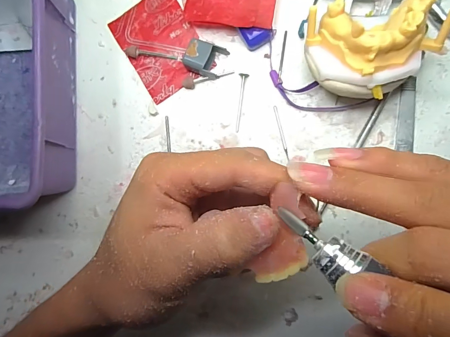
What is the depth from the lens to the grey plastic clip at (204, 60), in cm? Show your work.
Edge pixels: (191, 39), (228, 55)
True size parallel to the image plane ~ 3.1 cm
Size in pixels = sqrt((228 - 191)**2 + (55 - 39)**2) = 40 px
Focal length ~ 320 px
Distance = focal length * true size / size in pixels = 320 * 3.1 / 40 = 24.8 cm
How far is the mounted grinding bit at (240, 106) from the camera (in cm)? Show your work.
Edge pixels: (242, 72), (238, 132)
True size parallel to the image plane ~ 4.6 cm
Size in pixels = sqrt((242 - 238)**2 + (132 - 72)**2) = 60 px
Distance = focal length * true size / size in pixels = 320 * 4.6 / 60 = 24.5 cm
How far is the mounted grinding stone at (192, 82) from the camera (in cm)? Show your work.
Edge pixels: (184, 78), (234, 73)
True size parallel to the image plane ~ 4.0 cm
Size in pixels = sqrt((234 - 184)**2 + (78 - 73)**2) = 50 px
Distance = focal length * true size / size in pixels = 320 * 4.0 / 50 = 25.6 cm
